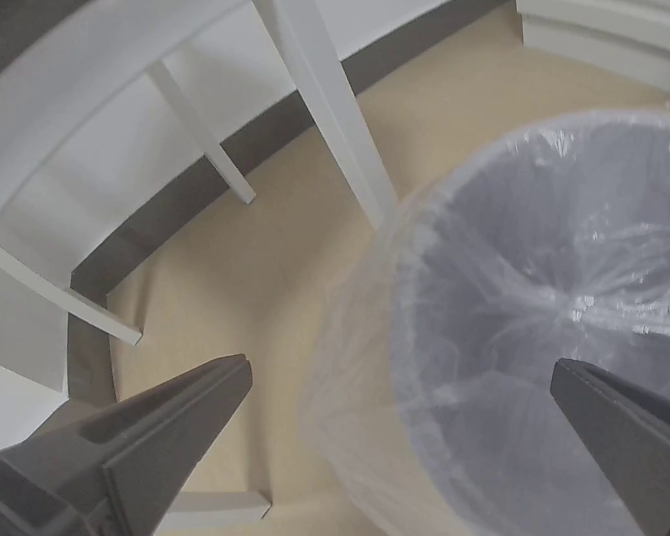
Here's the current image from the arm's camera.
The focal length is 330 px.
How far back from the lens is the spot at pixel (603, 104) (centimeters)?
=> Approximately 40.6 cm
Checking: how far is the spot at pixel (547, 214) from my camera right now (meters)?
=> Approximately 0.184 m
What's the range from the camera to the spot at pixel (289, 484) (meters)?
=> Approximately 0.354 m
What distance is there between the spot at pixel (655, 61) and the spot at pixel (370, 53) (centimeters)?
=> Approximately 58.5 cm
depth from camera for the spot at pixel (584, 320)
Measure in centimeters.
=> Approximately 18.6 cm
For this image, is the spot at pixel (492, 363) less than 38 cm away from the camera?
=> Yes
